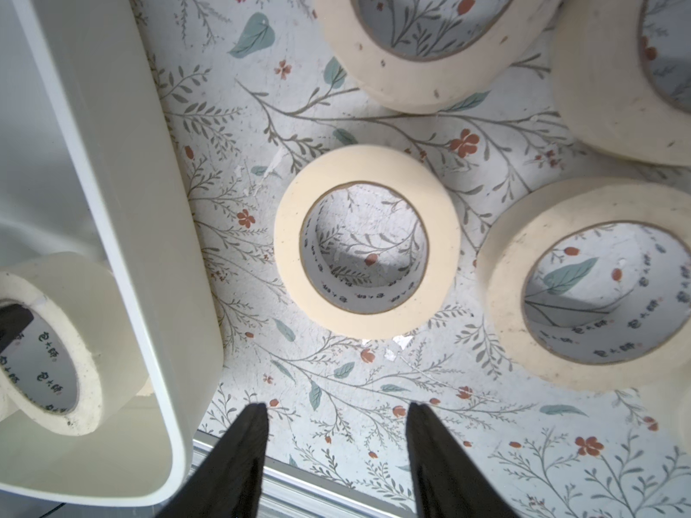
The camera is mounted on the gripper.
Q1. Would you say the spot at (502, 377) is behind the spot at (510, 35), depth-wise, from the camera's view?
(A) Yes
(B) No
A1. A

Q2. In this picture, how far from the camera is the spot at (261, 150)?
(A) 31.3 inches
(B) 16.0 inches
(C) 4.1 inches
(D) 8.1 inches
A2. D

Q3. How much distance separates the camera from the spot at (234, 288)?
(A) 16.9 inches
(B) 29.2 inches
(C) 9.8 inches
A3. C

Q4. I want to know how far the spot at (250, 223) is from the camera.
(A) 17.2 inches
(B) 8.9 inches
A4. B

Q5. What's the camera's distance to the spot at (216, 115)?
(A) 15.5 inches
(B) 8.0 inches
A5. B

